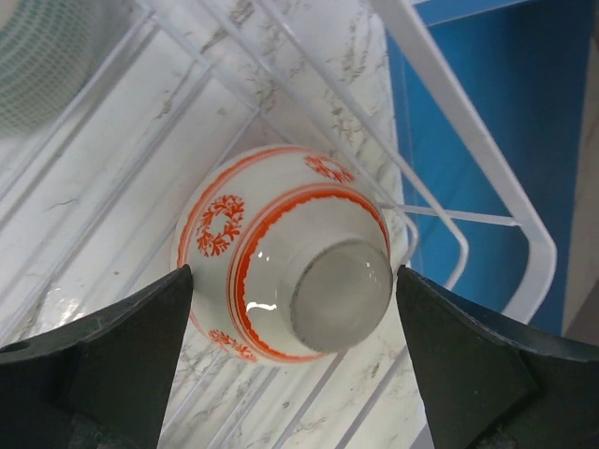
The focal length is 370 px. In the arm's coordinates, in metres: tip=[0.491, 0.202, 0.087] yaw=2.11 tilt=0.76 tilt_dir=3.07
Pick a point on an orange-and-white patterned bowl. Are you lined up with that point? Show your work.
Orange-and-white patterned bowl: pixel (282, 238)
Going straight down, the gripper lands at: (293, 276)
Gap right in the image ≈ -0.010 m
Gap up in the image ≈ 0.021 m
Image right, in the arm's axes = (cos(yaw), sin(yaw)) = (cos(2.11), sin(2.11)) = (-0.513, 0.858)
Image up, in the arm's axes = (-sin(yaw), cos(yaw)) = (-0.858, -0.513)
Move = gap right × image right + gap up × image up = -0.010 × (-0.513, 0.858) + 0.021 × (-0.858, -0.513) = (-0.013, -0.019) m
New position = tip + move = (0.491, 0.202) + (-0.013, -0.019) = (0.478, 0.183) m
Length of the move = √((-0.013)² + (-0.019)²) = 0.023 m
Lined up (within 0.02 m)? 0.023 ≥ 0.02, so no
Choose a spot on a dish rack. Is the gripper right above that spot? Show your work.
Dish rack: pixel (107, 178)
Going straight down, the gripper lands at: (293, 276)
Gap right in the image ≈ -0.061 m
Gap up in the image ≈ 0.036 m
Image right, in the arm's axes = (cos(yaw), sin(yaw)) = (cos(2.11), sin(2.11)) = (-0.513, 0.858)
Image up, in the arm's axes = (-sin(yaw), cos(yaw)) = (-0.858, -0.513)
Move = gap right × image right + gap up × image up = -0.061 × (-0.513, 0.858) + 0.036 × (-0.858, -0.513) = (0.000, -0.071) m
New position = tip + move = (0.491, 0.202) + (0.000, -0.071) = (0.491, 0.131) m
Length of the move = √(0.000² + (-0.071)²) = 0.071 m
Lined up (within 0.02 m)? 0.071 ≥ 0.02, so no
